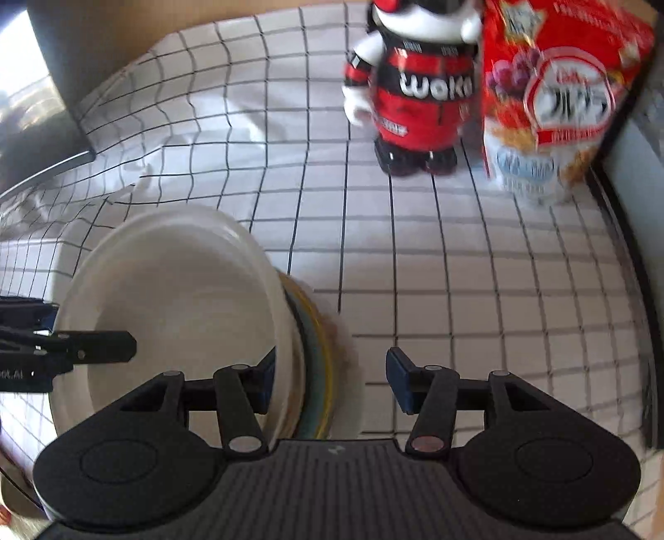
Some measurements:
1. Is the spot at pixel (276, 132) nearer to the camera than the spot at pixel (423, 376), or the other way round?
the spot at pixel (423, 376)
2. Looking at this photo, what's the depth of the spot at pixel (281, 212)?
approximately 30.3cm
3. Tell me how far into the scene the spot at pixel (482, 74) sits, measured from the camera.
approximately 18.6cm
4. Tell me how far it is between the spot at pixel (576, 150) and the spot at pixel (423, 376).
approximately 26.9cm
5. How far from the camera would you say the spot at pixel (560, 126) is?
approximately 18.9cm
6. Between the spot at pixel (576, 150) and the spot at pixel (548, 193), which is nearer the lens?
the spot at pixel (576, 150)
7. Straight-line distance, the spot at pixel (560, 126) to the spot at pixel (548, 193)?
approximately 8.0cm
